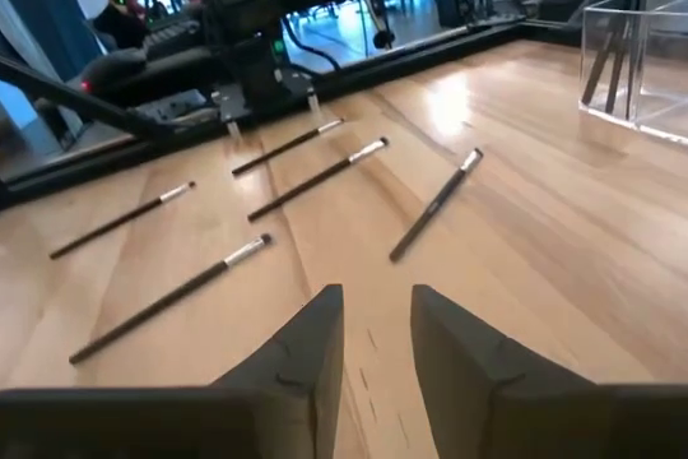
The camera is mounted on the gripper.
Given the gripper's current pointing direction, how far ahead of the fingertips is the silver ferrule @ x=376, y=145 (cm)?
29.1 cm

